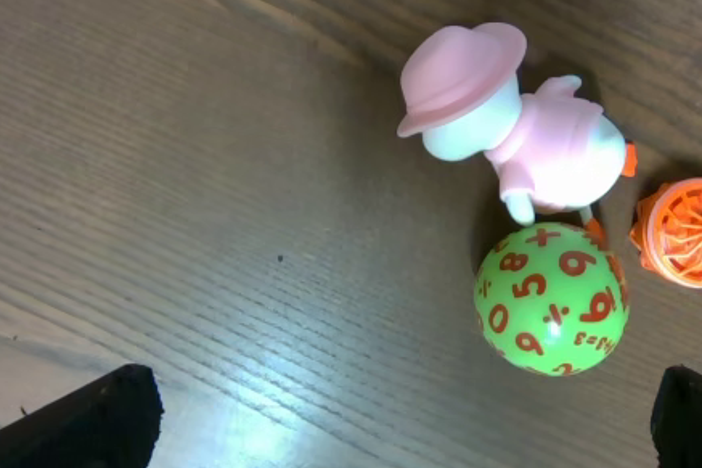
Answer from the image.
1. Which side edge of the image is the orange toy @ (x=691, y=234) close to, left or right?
Right.
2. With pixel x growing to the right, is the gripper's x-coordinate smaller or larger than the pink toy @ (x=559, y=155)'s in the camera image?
Smaller.
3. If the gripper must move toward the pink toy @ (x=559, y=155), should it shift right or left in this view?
Right.
